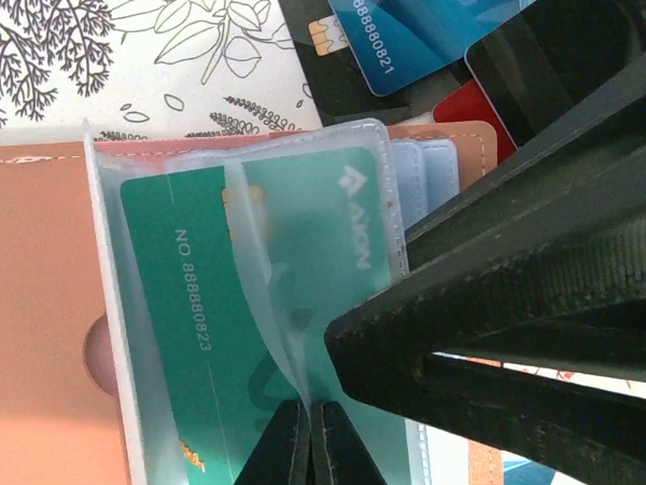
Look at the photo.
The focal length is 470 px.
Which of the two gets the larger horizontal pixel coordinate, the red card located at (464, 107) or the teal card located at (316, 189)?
The red card.
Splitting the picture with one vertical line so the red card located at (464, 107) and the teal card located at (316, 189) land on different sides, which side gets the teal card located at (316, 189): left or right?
Left.
